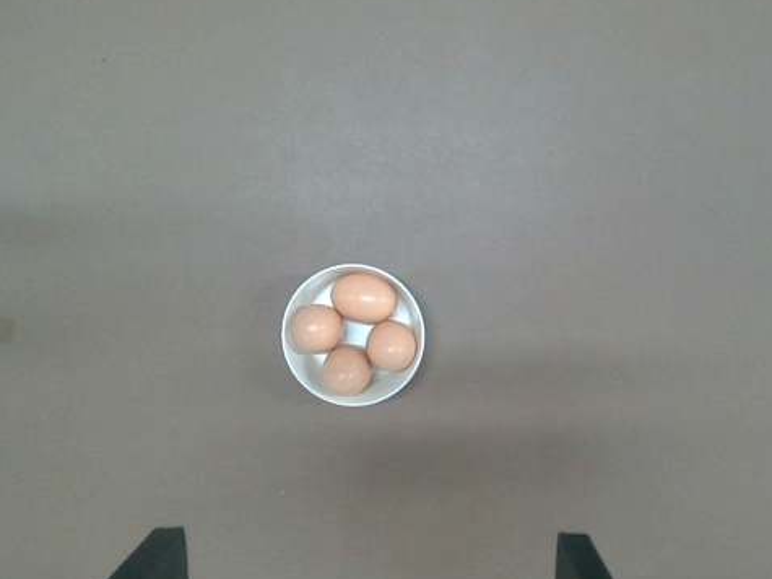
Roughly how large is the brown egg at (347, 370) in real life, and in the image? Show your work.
Physical size ≈ 4.2 cm
Edge pixels: (329, 388), (365, 353)
Size in pixels = √((365 - 329)² + (388 - 353)²) = 50 px
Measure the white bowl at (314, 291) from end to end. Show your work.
Physical size ≈ 12.0 cm
Edge pixels: (281, 335), (423, 335)
Size in pixels = 423 - 281 = 142 px
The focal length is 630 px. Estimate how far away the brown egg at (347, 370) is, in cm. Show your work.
Distance from the camera = focal length × physical size / size in pixels = 630 × 4.2 / 50 = 52.9 cm
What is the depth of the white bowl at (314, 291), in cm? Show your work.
Distance from the camera = focal length × physical size / size in pixels = 630 × 12.0 / 142 = 53.2 cm
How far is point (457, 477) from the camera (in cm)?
58.1
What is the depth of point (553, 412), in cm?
57.3
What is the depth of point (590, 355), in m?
0.57
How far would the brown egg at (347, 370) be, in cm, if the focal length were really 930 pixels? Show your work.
Distance from the camera = focal length × physical size / size in pixels = 930 × 4.2 / 50 = 78.1 cm
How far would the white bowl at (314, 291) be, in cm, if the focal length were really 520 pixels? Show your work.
Distance from the camera = focal length × physical size / size in pixels = 520 × 12.0 / 142 = 43.9 cm
